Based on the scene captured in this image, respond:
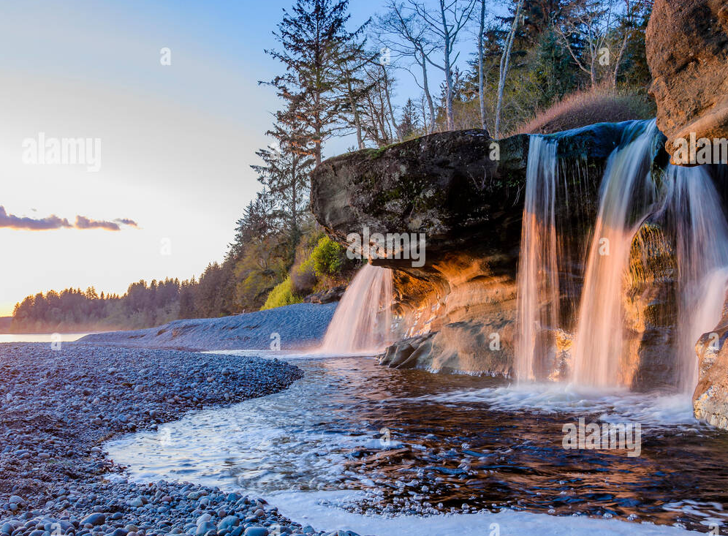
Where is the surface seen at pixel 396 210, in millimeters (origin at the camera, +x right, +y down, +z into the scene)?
(837, -1460, 13143)

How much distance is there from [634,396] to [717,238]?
3.07m

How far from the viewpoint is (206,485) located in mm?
4496

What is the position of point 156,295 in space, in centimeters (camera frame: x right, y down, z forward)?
(-2678, 355, 6815)

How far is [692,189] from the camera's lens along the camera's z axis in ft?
29.3

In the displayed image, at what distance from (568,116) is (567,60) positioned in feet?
35.9

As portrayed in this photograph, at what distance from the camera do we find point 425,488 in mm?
4356

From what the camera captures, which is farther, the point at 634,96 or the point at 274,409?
the point at 634,96

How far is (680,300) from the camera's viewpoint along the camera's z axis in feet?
28.1

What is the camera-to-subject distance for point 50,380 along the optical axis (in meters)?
9.13

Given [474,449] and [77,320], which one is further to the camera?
[77,320]

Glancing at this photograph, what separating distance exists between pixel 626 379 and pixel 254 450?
6797 millimetres

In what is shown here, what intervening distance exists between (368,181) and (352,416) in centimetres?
717

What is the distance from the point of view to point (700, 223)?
8.71 metres

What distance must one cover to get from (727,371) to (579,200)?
19.3 feet

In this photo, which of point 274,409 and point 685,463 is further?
point 274,409

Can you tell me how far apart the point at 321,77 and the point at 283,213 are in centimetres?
1177

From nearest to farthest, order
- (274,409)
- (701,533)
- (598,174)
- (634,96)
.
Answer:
1. (701,533)
2. (274,409)
3. (598,174)
4. (634,96)

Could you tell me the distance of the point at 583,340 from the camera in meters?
10.5

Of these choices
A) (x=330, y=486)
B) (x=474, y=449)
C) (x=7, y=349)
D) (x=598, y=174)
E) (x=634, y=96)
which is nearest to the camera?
(x=330, y=486)

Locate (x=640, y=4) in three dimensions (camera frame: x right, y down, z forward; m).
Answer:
(13.03, -12.37, 24.10)

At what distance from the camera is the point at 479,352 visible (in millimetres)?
12788

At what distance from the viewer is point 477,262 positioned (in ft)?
44.6
